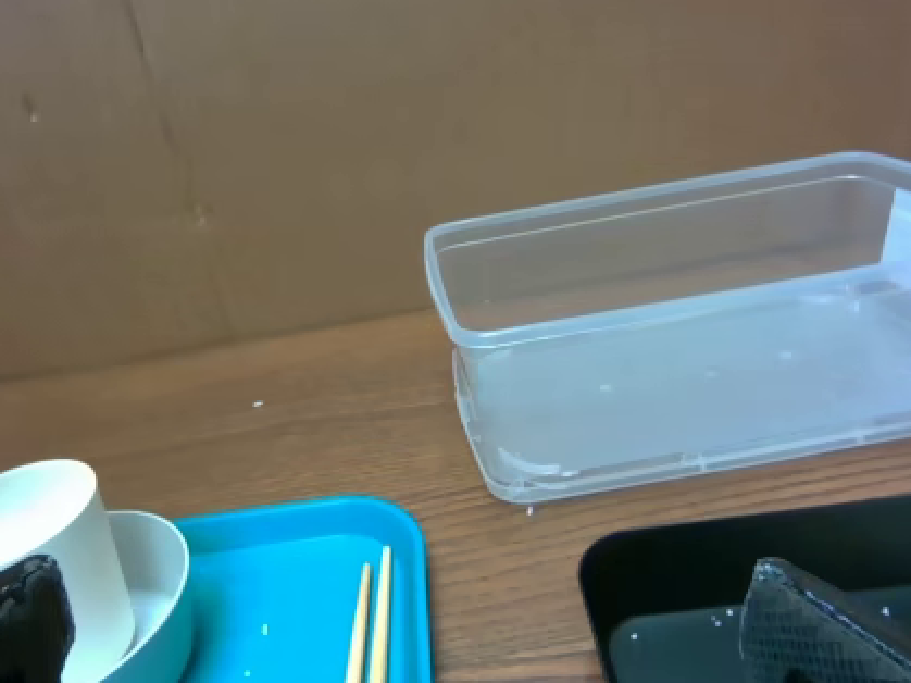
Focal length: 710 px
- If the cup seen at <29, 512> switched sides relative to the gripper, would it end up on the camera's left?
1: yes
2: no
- 2
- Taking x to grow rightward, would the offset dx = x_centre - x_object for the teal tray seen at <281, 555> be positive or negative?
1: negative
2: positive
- 2
